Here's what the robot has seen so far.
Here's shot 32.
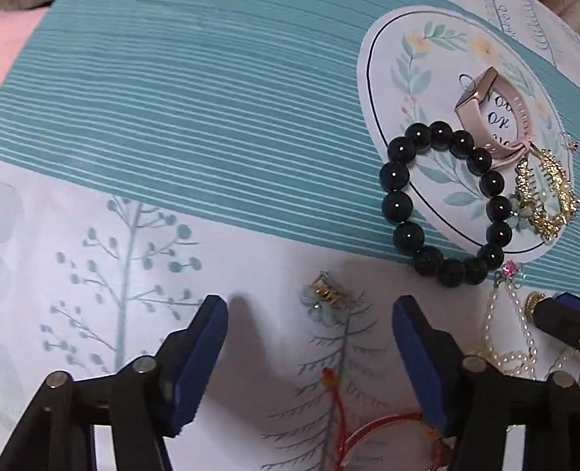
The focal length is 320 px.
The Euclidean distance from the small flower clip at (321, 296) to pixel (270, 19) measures 165 mm.
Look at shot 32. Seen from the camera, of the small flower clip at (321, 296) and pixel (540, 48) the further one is pixel (540, 48).
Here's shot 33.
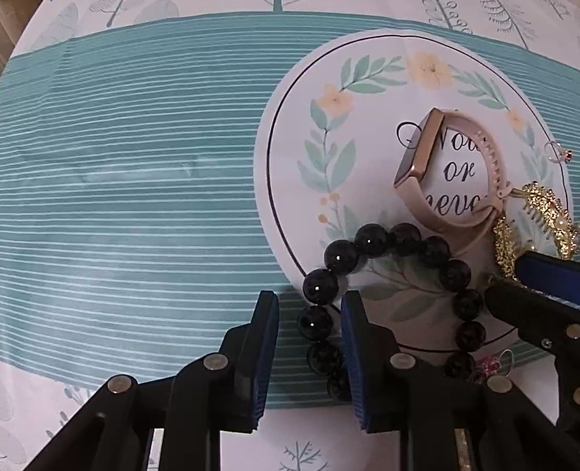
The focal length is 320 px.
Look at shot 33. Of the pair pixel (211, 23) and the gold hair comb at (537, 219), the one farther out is pixel (211, 23).
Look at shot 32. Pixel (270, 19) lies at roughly 168 mm from the camera.
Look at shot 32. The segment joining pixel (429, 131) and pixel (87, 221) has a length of 183 mm.
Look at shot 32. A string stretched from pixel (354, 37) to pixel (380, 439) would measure 234 mm.
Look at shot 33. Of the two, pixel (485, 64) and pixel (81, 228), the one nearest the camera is pixel (81, 228).
